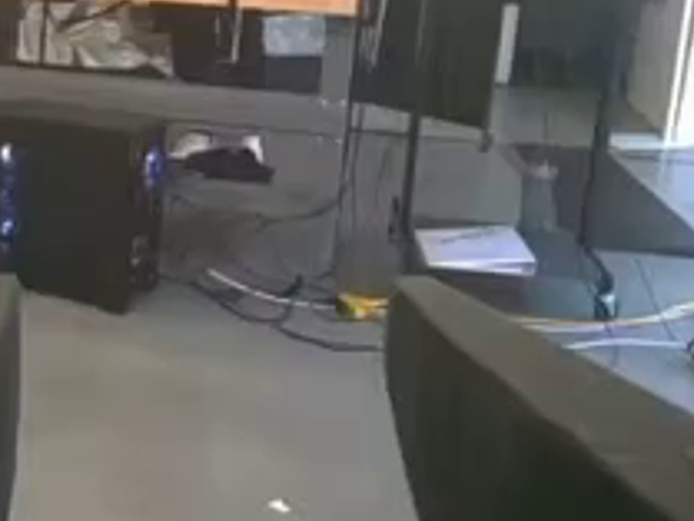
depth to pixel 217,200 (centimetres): 314.4
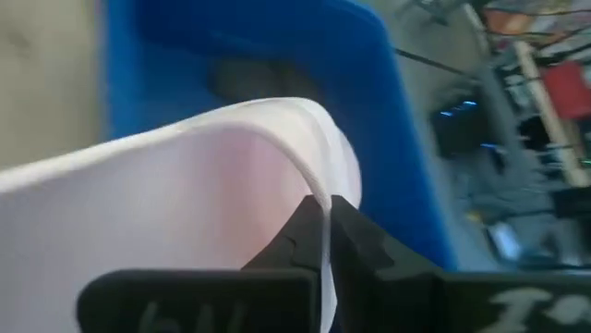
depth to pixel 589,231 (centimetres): 245.7
